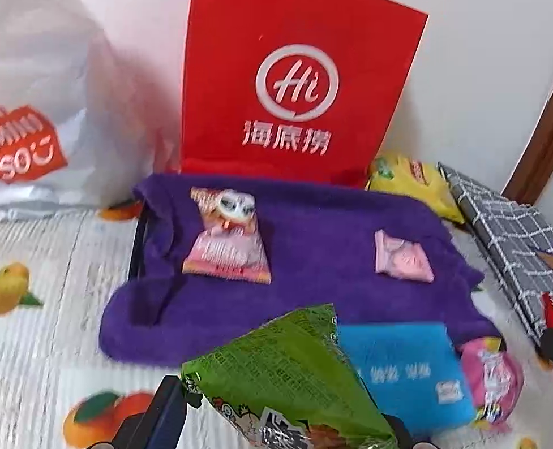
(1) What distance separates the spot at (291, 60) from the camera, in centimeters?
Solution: around 31.9 centimeters
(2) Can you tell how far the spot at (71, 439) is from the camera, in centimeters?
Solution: around 17.5 centimeters
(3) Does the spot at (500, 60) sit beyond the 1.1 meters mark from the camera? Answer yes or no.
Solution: no
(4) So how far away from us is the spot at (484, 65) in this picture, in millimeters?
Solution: around 464 millimeters
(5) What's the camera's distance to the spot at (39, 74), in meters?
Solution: around 0.224 meters
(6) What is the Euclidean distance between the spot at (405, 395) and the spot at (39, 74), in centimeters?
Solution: around 37.2 centimeters
